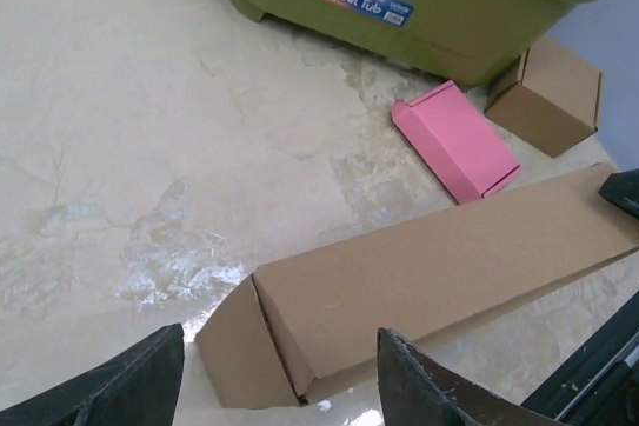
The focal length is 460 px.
To avoid a collision with the green bin at column 457, row 27, should the gripper sidestep left or right?
A. left
B. right
Answer: A. left
Advancing 23 cm: do the gripper fingertips pass the small pink box at column 459, row 146?
A. Yes
B. No
Answer: B. No
gripper right or left of the small pink box at column 459, row 146?
A. left
B. right
Answer: A. left
Say the robot moves its gripper 81 cm forward in the direction it's pointing. Would the fingertips end up past where they'd be level with the green bin at column 457, row 27?
A. Yes
B. No
Answer: A. Yes
